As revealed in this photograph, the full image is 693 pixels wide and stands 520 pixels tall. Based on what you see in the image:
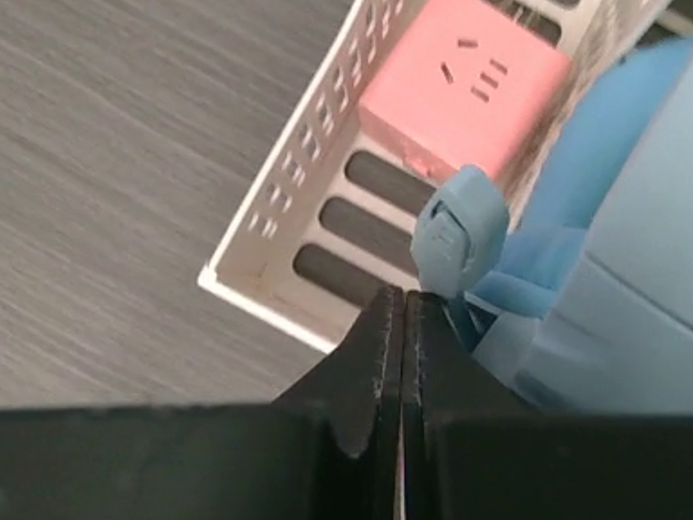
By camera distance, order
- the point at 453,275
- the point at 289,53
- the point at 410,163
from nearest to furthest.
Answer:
1. the point at 453,275
2. the point at 410,163
3. the point at 289,53

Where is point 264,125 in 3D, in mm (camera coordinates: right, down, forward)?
(-37, -61, 323)

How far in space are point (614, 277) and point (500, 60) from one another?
176mm

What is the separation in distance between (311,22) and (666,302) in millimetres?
265

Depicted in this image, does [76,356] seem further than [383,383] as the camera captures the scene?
Yes

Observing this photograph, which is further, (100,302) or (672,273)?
(100,302)

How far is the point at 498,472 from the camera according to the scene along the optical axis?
3.3 cm

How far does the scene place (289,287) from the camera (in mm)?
312

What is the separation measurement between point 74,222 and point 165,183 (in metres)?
0.043

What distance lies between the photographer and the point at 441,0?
25.3cm

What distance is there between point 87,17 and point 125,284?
4.85 inches

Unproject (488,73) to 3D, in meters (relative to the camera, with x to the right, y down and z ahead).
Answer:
(0.052, -0.069, 0.253)

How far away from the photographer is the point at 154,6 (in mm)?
327

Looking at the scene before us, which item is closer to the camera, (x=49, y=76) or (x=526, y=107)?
(x=526, y=107)

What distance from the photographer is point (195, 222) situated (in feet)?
1.060

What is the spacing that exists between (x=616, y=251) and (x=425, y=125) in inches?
6.56

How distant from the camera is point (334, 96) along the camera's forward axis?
0.853ft

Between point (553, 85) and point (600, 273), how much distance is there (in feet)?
0.573

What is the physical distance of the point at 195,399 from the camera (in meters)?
0.321

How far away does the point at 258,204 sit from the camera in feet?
0.807

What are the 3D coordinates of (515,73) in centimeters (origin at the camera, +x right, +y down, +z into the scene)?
(6.2, -6.9, 25.2)

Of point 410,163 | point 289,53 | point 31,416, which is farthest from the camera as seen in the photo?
point 289,53

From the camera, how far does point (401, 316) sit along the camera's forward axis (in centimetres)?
12.4
